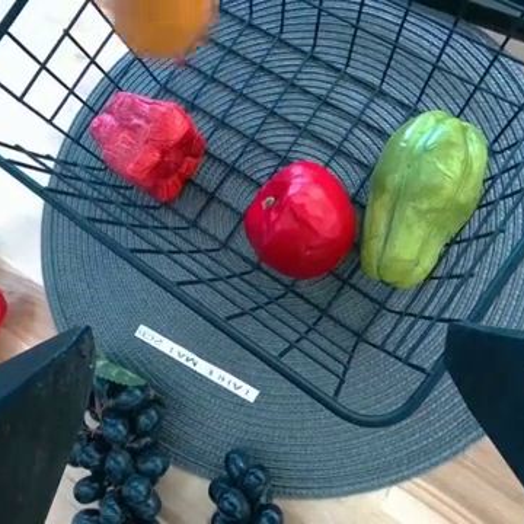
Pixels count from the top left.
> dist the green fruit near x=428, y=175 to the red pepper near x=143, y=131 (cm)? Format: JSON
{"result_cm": 17.6}
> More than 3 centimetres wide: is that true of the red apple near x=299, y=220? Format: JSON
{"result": true}
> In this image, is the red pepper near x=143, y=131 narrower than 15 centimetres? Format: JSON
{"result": true}
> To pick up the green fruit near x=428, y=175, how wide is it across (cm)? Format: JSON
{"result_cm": 5.8}
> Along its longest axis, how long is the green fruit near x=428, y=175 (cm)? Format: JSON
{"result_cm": 9.9}
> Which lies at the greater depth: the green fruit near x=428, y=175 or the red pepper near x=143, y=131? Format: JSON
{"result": "red pepper"}
